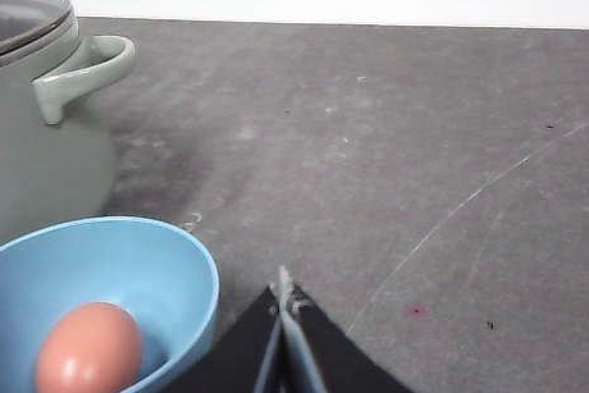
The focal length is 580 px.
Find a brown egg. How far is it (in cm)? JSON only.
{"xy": [91, 355], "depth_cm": 24.1}
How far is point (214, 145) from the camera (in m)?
0.482
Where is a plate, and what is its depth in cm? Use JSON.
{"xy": [173, 268], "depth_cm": 28.5}
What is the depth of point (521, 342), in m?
0.285
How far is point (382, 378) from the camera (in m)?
0.089
